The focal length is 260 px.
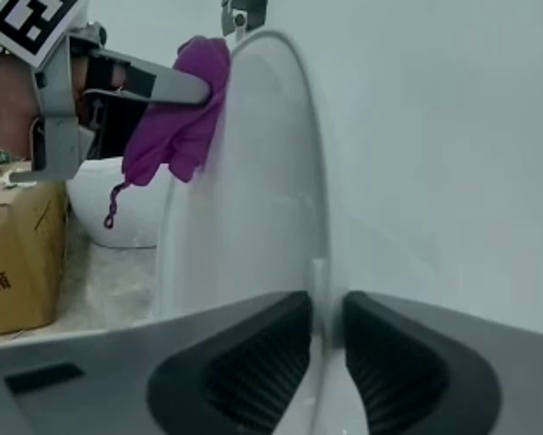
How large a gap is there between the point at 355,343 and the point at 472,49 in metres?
0.352

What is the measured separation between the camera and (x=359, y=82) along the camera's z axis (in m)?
0.405

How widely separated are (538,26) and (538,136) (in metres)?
0.128

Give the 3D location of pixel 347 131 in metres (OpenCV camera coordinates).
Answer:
(0.141, -0.161, 0.460)

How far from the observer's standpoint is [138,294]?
1.049m

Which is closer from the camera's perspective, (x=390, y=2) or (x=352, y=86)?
(x=390, y=2)

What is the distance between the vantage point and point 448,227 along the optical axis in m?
0.314

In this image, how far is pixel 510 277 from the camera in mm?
246

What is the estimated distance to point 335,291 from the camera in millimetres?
111

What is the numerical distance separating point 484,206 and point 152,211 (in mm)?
1321

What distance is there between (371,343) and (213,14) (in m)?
1.547

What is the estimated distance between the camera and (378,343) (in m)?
0.088

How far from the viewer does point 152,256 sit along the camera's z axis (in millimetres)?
1295

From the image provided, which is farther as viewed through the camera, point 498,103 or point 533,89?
point 498,103

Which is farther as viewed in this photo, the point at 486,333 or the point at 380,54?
the point at 380,54

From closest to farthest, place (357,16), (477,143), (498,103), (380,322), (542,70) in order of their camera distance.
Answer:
(380,322) → (542,70) → (498,103) → (477,143) → (357,16)

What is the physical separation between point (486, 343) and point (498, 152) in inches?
11.41

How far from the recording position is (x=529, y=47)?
15.9cm

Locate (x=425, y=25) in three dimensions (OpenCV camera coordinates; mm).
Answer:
(213, -270, 264)

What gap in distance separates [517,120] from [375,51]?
0.262m

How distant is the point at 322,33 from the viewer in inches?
18.27

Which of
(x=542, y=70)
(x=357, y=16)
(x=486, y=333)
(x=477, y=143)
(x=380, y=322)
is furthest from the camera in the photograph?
(x=357, y=16)

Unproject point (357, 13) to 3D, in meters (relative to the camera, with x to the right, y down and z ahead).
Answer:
(0.147, -0.372, 0.367)
